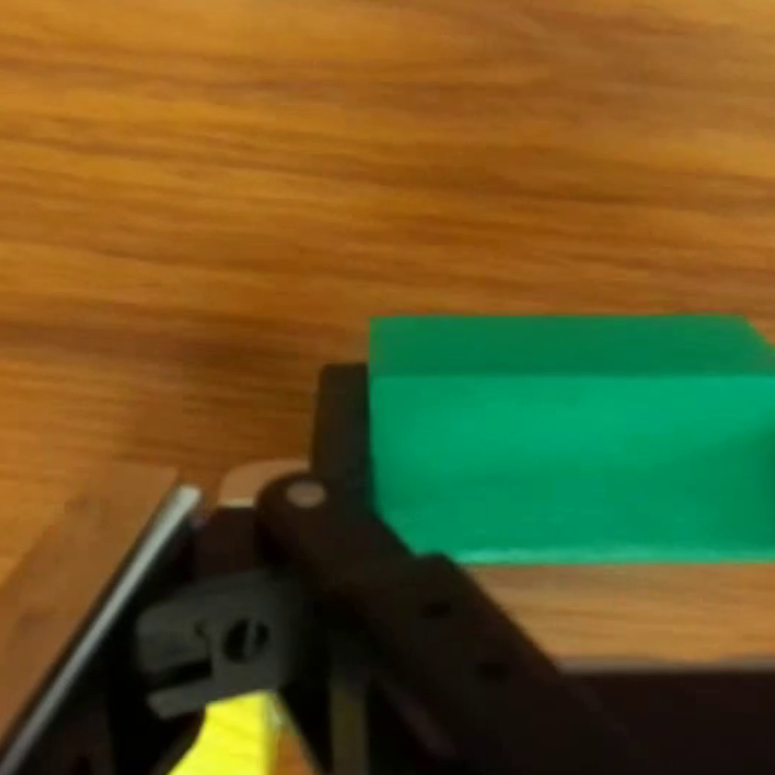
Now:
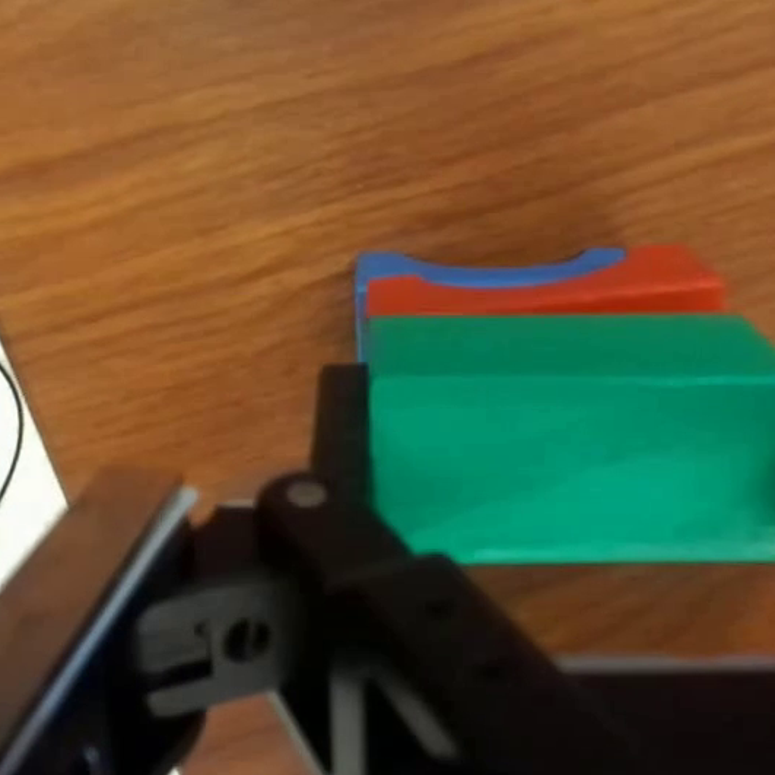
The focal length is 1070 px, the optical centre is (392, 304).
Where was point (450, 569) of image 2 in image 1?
on the gripper
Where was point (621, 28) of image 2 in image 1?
out of view
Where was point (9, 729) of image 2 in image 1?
on the gripper
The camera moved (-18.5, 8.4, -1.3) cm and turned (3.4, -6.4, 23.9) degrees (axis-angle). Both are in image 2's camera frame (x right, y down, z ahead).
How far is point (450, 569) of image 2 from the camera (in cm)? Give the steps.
Same point in image 1: it moves with the camera, so can't triangulate
Depth ≈ 9.9 cm
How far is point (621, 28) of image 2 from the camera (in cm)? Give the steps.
Same point in image 1: out of view, so can't triangulate
Depth ≈ 21.8 cm
